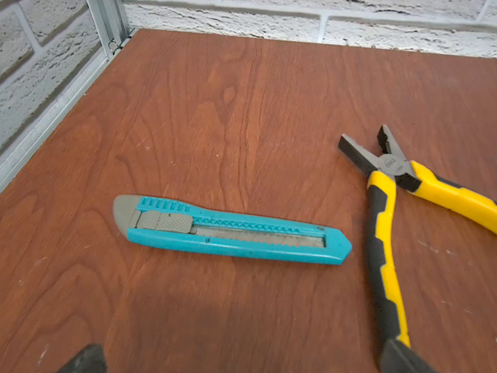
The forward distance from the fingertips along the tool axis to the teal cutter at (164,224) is 9.6 centimetres.
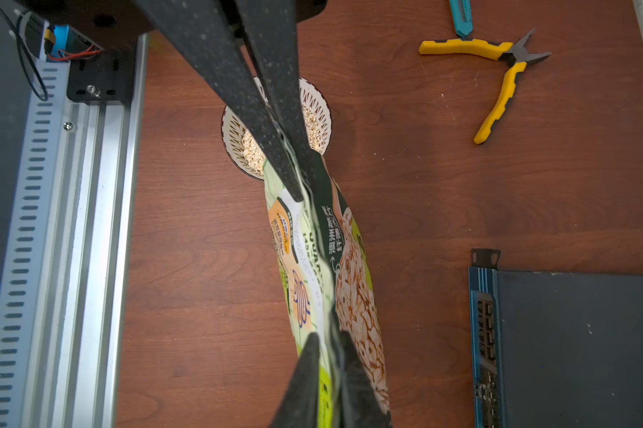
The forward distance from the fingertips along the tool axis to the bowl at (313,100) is 22.6 centimetres.
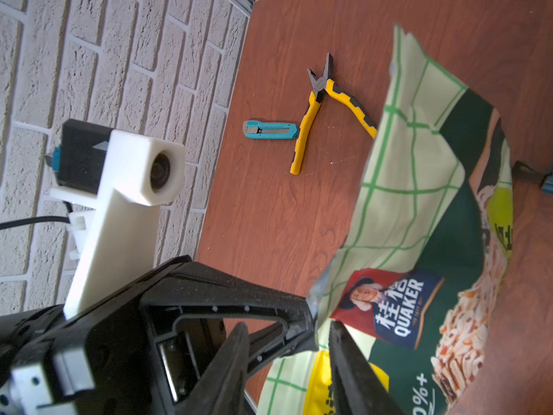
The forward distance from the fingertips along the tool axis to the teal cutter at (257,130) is 40.9 centimetres.
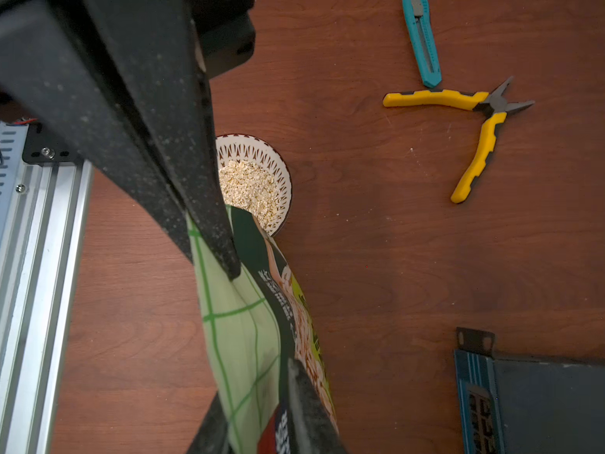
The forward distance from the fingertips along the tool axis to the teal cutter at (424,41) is 35.7 centimetres.
